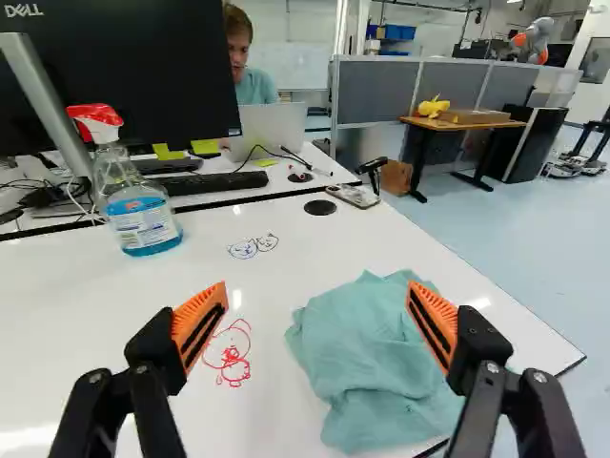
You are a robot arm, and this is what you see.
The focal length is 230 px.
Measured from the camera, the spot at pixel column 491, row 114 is 219 centimeters away.
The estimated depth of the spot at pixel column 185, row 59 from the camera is 55 centimeters.
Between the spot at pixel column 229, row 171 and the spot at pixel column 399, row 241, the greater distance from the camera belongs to the spot at pixel column 229, row 171.
